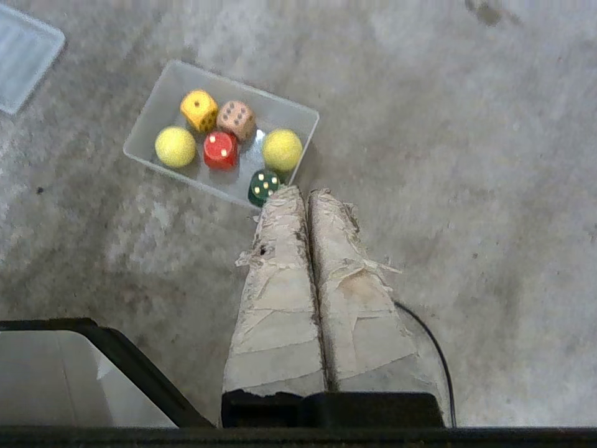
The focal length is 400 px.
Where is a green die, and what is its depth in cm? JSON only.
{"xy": [263, 185], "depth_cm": 61.6}
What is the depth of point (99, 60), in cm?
73.9
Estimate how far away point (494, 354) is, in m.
0.60
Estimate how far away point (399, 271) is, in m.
0.63
